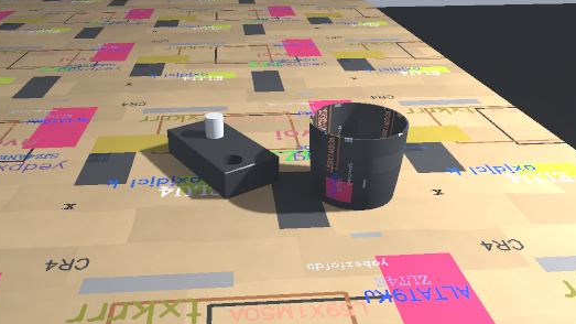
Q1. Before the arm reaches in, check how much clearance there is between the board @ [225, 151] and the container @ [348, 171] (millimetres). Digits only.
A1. 21

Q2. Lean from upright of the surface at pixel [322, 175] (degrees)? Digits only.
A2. 5

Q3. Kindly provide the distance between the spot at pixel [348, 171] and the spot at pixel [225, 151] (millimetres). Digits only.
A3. 91

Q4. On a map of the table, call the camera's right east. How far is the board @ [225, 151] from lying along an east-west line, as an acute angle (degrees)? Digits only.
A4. 53

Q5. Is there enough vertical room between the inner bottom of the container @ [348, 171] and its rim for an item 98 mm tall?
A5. No

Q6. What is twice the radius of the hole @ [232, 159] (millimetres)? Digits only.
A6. 15

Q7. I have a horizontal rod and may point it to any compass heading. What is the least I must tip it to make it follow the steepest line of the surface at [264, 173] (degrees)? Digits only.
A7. 90

